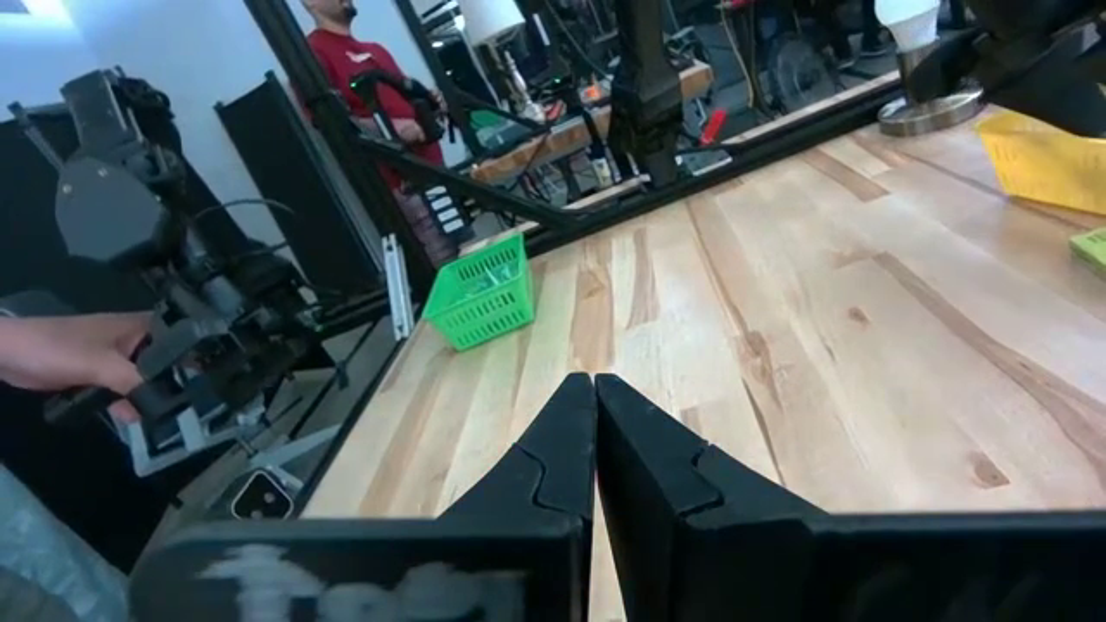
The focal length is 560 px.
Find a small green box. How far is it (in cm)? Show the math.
Position in the image: (458, 310)
Opposite edges: (428, 319), (530, 275)
Span in pixels = √((530 - 428)² + (319 - 275)²) = 111 px
Real span ≈ 11.3 cm
Depth = focal length × real span / span in pixels = 560 × 11.3 / 111 = 57.0 cm
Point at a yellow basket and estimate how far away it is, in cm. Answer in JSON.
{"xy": [1049, 163], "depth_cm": 36.3}
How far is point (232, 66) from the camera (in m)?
3.538
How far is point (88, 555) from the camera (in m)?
1.961
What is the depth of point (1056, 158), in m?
0.357
